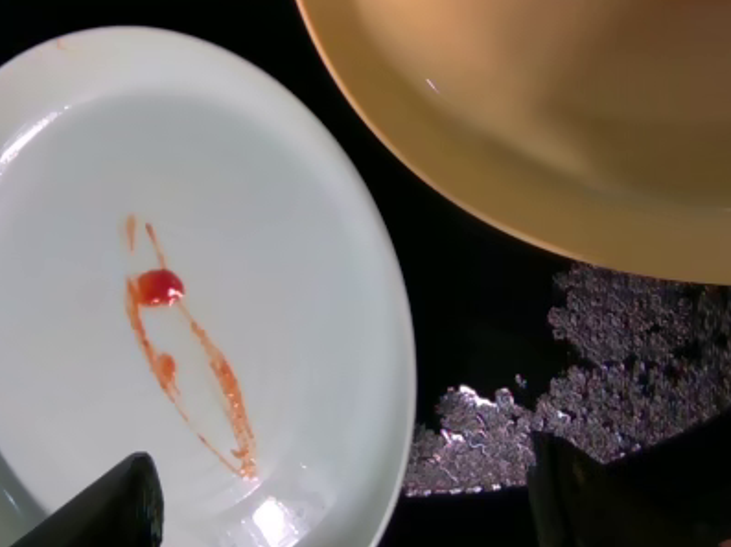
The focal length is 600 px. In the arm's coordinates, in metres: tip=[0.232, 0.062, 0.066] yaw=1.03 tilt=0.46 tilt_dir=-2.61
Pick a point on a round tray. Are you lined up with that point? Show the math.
Round tray: at (466, 323)
Going straight down, the gripper lands at: (418, 384)
Gap right in the picture ≈ 0.005 m
Gap up in the picture ≈ 0.009 m
Picture right, in the arm's axes = (cos(yaw), sin(yaw)) = (cos(1.03), sin(1.03)) = (0.515, 0.857)
Picture up, in the arm's axes = (-sin(yaw), cos(yaw)) = (-0.857, 0.515)
Move = gap right × picture right + gap up × picture up = 0.005 × (0.515, 0.857) + 0.009 × (-0.857, 0.515) = (-0.005, 0.009) m
Target = tip + move = (0.232, 0.062) + (-0.005, 0.009) = (0.227, 0.071) m
Length of the move = √((-0.005)² + 0.009²) = 0.010 m
Lined up (within 0.02 m)? 0.010 < 0.02, so yes
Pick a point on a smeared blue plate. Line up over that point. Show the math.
Smeared blue plate: at (118, 279)
Going straight down, the gripper lands at: (418, 384)
Gap right in the picture ≈ -0.101 m
Gap up in the picture ≈ 0.014 m
Picture right, in the arm's axes = (cos(yaw), sin(yaw)) = (cos(1.03), sin(1.03)) = (0.515, 0.857)
Picture up, in the arm's axes = (-sin(yaw), cos(yaw)) = (-0.857, 0.515)
Move = gap right × picture right + gap up × picture up = -0.101 × (0.515, 0.857) + 0.014 × (-0.857, 0.515) = (-0.064, -0.079) m
Target = tip + move = (0.232, 0.062) + (-0.064, -0.079) = (0.168, -0.017) m
Length of the move = √((-0.064)² + (-0.079)²) = 0.102 m
Lined up to begin with (within 0.02 m)? 0.102 ≥ 0.02, so no
